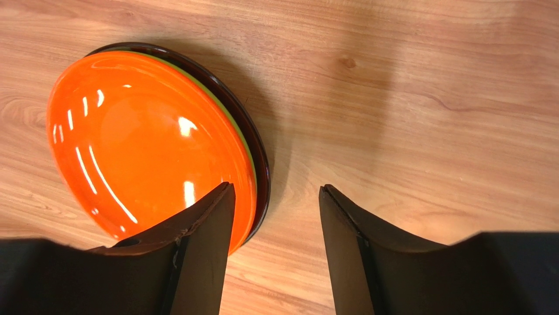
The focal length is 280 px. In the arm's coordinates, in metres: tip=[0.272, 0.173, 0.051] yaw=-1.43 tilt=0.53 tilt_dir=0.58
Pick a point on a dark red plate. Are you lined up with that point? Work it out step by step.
Dark red plate: pixel (260, 161)
Where the gripper would land: (289, 160)
Error right in the picture ≈ -0.013 m
Error up in the picture ≈ 0.007 m
Picture right, in the arm's axes = (cos(yaw), sin(yaw)) = (cos(-1.43), sin(-1.43)) = (0.140, -0.990)
Picture up, in the arm's axes = (-sin(yaw), cos(yaw)) = (0.990, 0.140)
Move = error right × picture right + error up × picture up = -0.013 × (0.140, -0.990) + 0.007 × (0.990, 0.140) = (0.005, 0.014) m
Target = tip + move = (0.272, 0.173) + (0.005, 0.014) = (0.277, 0.187) m
Distance to move = √(0.005² + 0.014²) = 0.015 m
Lined up (within 0.02 m)? 0.015 < 0.02, so yes
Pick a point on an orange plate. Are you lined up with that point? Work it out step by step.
Orange plate: pixel (144, 144)
Where the gripper would land: (289, 160)
Error right in the picture ≈ -0.097 m
Error up in the picture ≈ 0.009 m
Picture right, in the arm's axes = (cos(yaw), sin(yaw)) = (cos(-1.43), sin(-1.43)) = (0.140, -0.990)
Picture up, in the arm's axes = (-sin(yaw), cos(yaw)) = (0.990, 0.140)
Move = error right × picture right + error up × picture up = -0.097 × (0.140, -0.990) + 0.009 × (0.990, 0.140) = (-0.005, 0.097) m
Target = tip + move = (0.272, 0.173) + (-0.005, 0.097) = (0.267, 0.270) m
Distance to move = √((-0.005)² + 0.097²) = 0.097 m
Lined up (within 0.02 m)? 0.097 ≥ 0.02, so no
